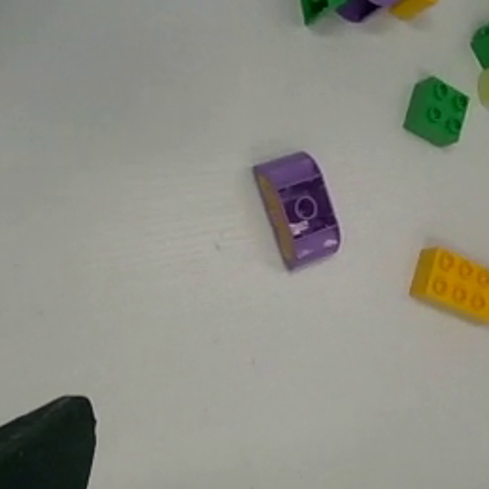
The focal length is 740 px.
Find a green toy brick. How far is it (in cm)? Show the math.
Location: (437, 108)
Edges: (427, 140), (446, 83)
Size in the image = sqrt((446 - 427)**2 + (140 - 83)**2) = 60 px
True size ~ 3.6 cm
Depth = focal length * true size / size in the image = 740 * 3.6 / 60 = 44.4 cm
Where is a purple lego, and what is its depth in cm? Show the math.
Location: (295, 193)
Edges: (282, 156), (316, 258)
Size in the image = sqrt((316 - 282)**2 + (258 - 156)**2) = 108 px
True size ~ 6.0 cm
Depth = focal length * true size / size in the image = 740 * 6.0 / 108 = 41.1 cm
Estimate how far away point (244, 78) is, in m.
0.418
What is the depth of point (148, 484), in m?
0.396
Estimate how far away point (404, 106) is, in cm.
46.9
